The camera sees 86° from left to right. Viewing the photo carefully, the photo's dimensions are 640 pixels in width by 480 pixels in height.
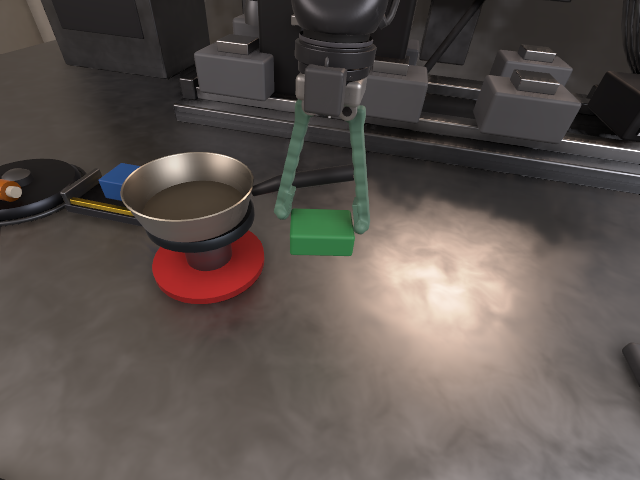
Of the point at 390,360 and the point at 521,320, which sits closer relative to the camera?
the point at 390,360

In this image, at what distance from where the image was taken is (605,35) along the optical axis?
4.592 feet

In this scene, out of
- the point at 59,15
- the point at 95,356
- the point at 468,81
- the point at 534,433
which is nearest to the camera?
the point at 534,433

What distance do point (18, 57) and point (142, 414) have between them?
1546mm

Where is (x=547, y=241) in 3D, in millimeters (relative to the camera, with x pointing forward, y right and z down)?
(653, 434, 3)

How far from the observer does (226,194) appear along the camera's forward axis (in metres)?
0.500

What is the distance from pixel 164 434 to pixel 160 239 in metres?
0.222

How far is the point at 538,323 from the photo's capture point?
50.7cm

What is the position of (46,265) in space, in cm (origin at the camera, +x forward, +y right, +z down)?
(53.1, -42.4, 4.0)

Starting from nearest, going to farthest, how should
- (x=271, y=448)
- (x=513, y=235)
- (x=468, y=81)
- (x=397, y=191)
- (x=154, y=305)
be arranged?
(x=271, y=448) < (x=154, y=305) < (x=513, y=235) < (x=397, y=191) < (x=468, y=81)

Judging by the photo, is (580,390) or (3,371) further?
(580,390)

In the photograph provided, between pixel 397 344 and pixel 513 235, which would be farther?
pixel 513 235

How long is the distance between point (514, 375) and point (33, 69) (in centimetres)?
163.3

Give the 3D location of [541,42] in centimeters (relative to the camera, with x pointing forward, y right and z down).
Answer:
(145.9, 94.4, -84.2)

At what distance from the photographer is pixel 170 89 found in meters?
1.122

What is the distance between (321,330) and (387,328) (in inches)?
3.69

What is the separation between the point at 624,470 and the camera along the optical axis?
1.207 ft

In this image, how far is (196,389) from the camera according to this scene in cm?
40.4

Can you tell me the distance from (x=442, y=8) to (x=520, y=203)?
94.3 centimetres

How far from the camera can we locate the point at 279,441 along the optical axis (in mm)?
368

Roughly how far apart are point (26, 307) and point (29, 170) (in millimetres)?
350

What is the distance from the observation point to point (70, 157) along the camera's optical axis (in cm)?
77.0

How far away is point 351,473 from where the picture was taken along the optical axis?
1.149ft
